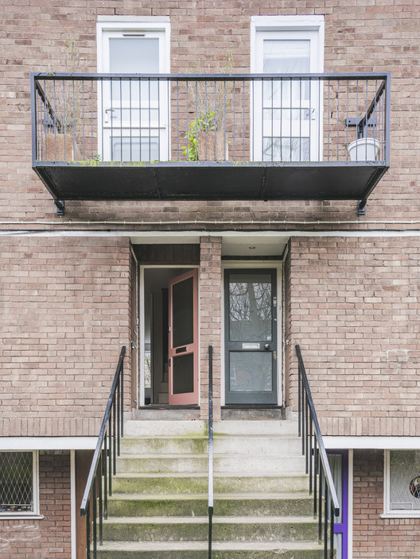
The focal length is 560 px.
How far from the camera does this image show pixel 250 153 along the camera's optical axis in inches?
255

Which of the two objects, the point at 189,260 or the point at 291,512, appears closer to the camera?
the point at 291,512

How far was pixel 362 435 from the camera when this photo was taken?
6094 millimetres

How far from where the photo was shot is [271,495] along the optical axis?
527 centimetres

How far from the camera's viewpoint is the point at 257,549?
4777 millimetres

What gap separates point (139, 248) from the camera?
7371mm

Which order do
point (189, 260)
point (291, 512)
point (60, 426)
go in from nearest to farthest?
point (291, 512) → point (60, 426) → point (189, 260)

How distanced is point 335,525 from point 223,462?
2.21 metres

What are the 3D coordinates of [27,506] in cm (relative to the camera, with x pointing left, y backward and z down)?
(223, -683, 279)

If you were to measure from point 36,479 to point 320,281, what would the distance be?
4.20 metres

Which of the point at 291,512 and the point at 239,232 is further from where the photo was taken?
the point at 239,232

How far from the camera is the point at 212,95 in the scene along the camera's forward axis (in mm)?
6520

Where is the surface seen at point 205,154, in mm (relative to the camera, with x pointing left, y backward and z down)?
(45, -5762, -1292)

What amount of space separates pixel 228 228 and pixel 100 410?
8.16 feet

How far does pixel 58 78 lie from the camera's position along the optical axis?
5699 millimetres

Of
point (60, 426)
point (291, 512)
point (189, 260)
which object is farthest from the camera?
point (189, 260)

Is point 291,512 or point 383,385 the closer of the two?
point 291,512

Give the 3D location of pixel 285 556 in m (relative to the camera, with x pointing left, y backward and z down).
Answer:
(-0.64, -4.78, 2.37)

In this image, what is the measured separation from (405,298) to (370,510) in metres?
2.70

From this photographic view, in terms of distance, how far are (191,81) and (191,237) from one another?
1.74m

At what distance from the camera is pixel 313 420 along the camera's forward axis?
5.38 metres

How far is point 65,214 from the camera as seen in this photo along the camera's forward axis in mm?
6375

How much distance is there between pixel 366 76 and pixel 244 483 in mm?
4231
